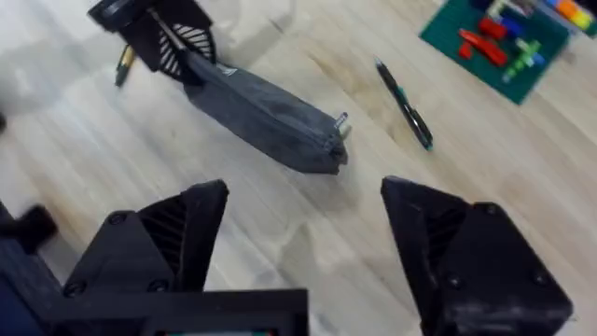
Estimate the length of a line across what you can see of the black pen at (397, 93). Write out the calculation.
Actual span ≈ 14.1 cm
Edge pixels: (376, 59), (431, 147)
Span in the image = sqrt((431 - 376)^2 + (147 - 59)^2) = 104 px
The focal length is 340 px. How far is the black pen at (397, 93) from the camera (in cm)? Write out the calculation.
Depth = focal length * actual span / span in the image = 340 * 14.1 / 104 = 46.1 cm
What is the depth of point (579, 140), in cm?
43.5
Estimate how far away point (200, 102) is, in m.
0.438
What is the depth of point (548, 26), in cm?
45.9
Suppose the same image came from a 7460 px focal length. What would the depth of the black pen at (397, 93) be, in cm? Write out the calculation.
Depth = focal length * actual span / span in the image = 7460 * 14.1 / 104 = 1011.4 cm
